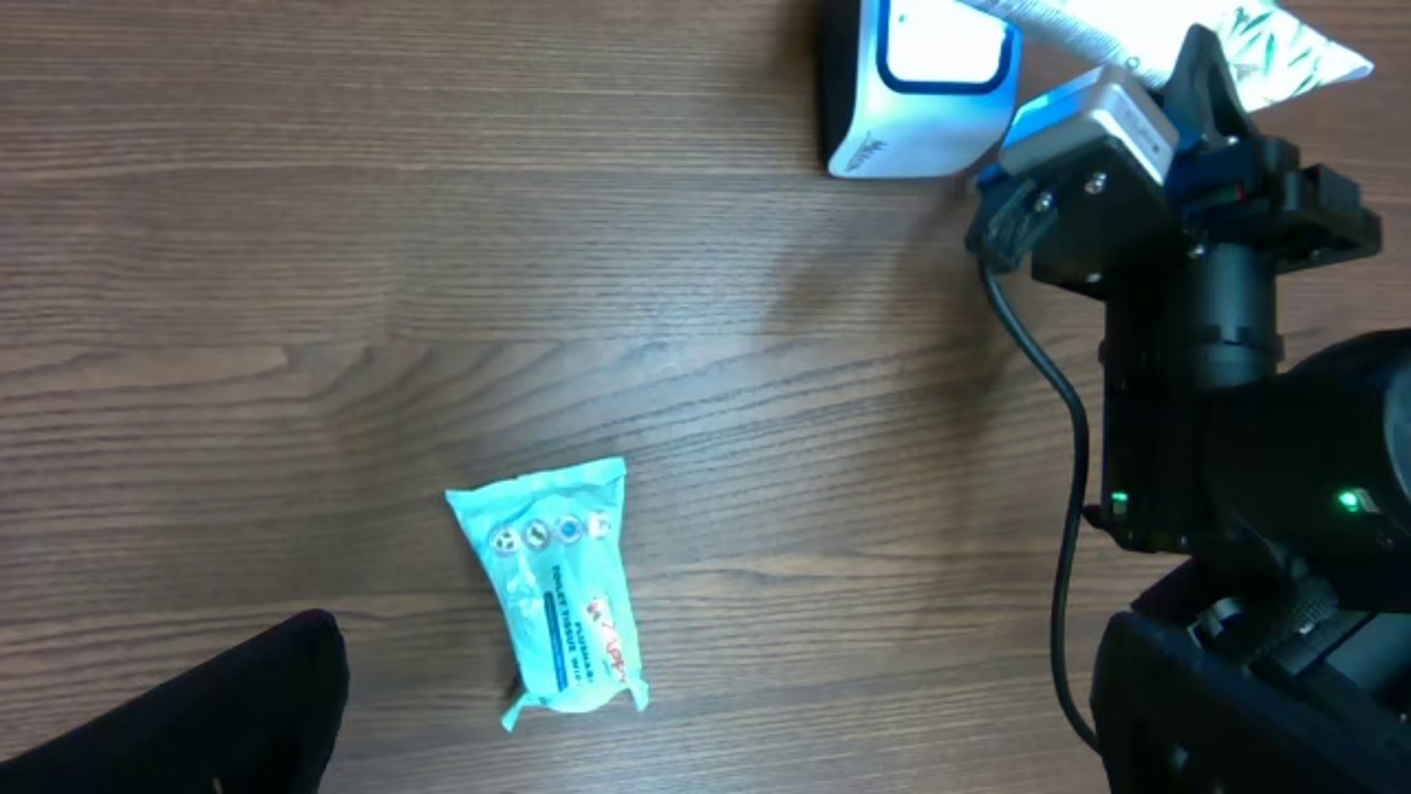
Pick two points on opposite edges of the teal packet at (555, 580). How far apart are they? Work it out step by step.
True size ≈ 11.7 cm
Endpoints: (535, 475), (582, 711)
Size in the image = √((582 - 535)² + (711 - 475)²) = 241 px
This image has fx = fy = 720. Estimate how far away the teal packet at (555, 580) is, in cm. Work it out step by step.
Distance = focal length · true size / size in the image = 720 · 11.7 / 241 = 35.0 cm
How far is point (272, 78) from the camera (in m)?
0.351
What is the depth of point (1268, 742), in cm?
6.3
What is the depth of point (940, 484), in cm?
41.8
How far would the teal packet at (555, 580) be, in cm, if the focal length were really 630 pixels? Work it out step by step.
Distance = focal length · true size / size in the image = 630 · 11.7 / 241 = 30.6 cm
